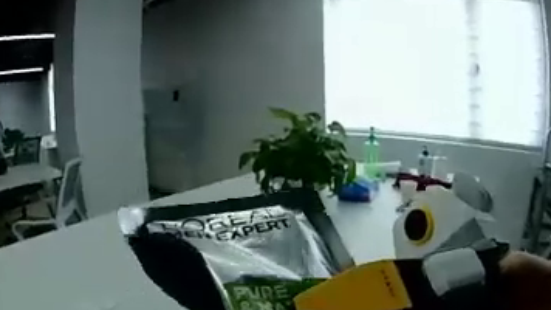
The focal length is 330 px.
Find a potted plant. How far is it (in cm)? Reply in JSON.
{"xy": [305, 155], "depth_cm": 104.6}
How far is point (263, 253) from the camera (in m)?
0.141
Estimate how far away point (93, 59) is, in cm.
243.4
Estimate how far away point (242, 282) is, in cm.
12.5
